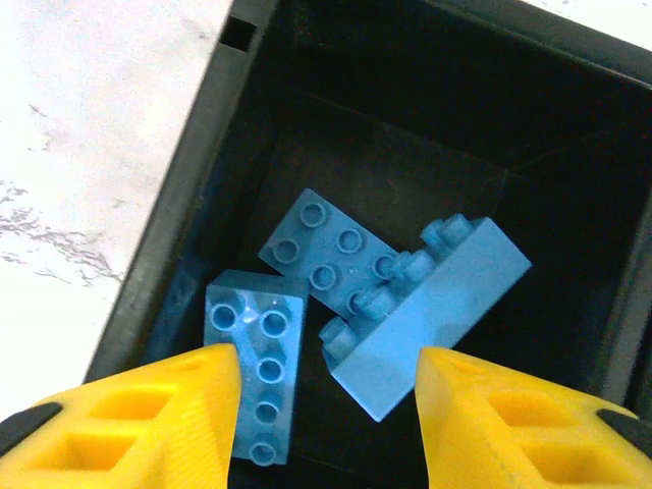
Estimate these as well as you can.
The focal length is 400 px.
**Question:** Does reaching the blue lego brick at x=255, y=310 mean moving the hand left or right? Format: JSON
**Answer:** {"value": "left"}

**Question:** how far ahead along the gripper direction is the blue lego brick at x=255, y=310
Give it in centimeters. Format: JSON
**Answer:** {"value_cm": 3.0}

